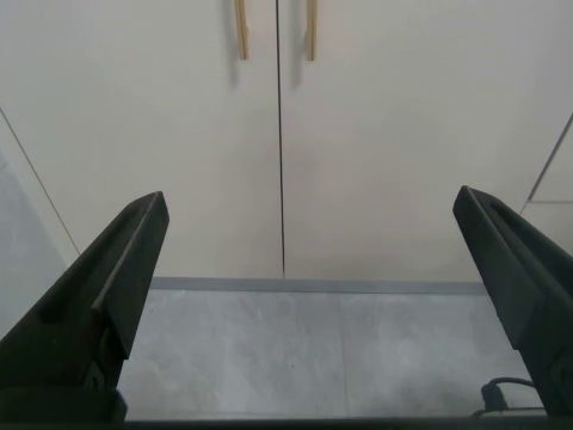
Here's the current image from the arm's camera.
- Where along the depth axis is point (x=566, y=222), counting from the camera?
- Point (x=566, y=222) sits about 626 millimeters away.
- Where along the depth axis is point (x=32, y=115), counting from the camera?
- Point (x=32, y=115) sits about 493 millimeters away.
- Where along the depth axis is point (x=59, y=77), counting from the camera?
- Point (x=59, y=77) sits about 460 millimeters away.
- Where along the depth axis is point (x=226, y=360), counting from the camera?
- Point (x=226, y=360) sits about 699 millimeters away.
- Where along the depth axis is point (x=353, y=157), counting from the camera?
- Point (x=353, y=157) sits about 540 millimeters away.
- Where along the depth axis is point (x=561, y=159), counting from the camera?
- Point (x=561, y=159) sits about 545 millimeters away.
